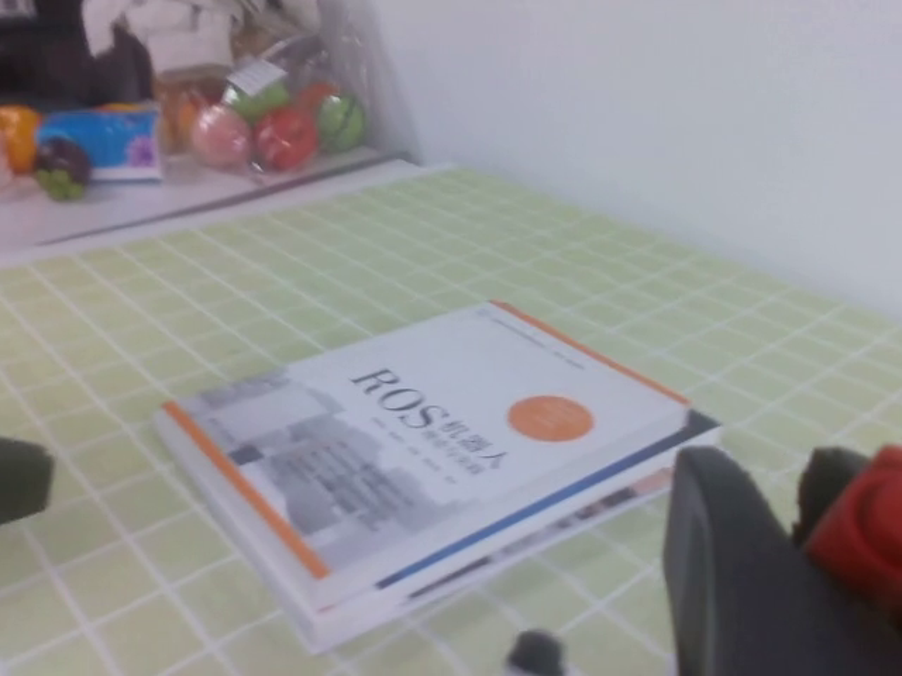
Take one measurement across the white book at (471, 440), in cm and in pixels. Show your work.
True span ≈ 27.6 cm
Edges: (224, 520), (652, 383)
Span in the image = √((652 - 224)² + (520 - 383)²) = 449 px
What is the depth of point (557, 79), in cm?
95.1
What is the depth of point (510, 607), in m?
0.423
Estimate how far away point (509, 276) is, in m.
0.797
